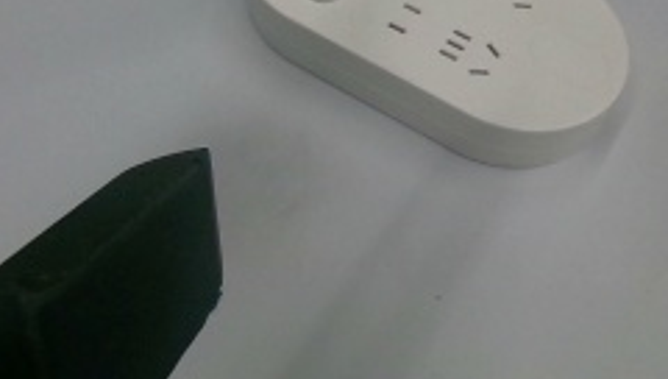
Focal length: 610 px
For this image, determine the depth of the point at (x=455, y=146). Reply in plain English. -> Measured from the camera, the point at (x=455, y=146) is 248 mm away.
camera to the point at (x=340, y=37) distance pls
Reply in plain English. -> The z-distance from the camera to the point at (x=340, y=37) is 241 mm.
what's the gap in depth from the point at (x=622, y=363) to the point at (x=190, y=43)
Reply in plain English. -> The extra depth of the point at (x=190, y=43) over the point at (x=622, y=363) is 62 mm.
